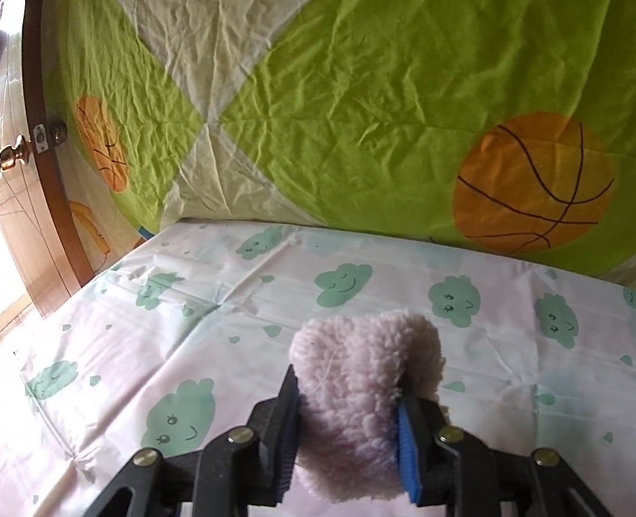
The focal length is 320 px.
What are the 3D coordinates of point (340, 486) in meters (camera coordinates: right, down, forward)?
(0.006, 0.075, 0.087)

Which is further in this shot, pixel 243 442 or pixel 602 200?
pixel 602 200

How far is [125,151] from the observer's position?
38.1 centimetres

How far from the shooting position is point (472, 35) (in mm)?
173

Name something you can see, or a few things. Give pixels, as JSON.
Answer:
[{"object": "brass knob", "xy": [21, 150]}]

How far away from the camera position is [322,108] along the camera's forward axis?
0.26 metres

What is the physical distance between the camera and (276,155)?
0.995 feet

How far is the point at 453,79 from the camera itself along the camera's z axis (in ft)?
0.66

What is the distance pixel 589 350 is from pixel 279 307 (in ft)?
0.83

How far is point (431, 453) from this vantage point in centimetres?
6.8

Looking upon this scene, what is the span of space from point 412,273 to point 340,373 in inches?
7.84

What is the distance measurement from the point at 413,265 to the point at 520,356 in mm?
132

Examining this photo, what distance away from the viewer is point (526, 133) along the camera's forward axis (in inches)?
7.73

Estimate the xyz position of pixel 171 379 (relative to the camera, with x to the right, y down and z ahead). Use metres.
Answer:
(-0.102, 0.080, 0.192)

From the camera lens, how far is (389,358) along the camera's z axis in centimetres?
9.9

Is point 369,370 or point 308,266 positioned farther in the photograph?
point 308,266

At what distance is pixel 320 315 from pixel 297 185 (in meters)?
0.14

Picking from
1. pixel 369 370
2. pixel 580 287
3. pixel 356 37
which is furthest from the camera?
pixel 580 287
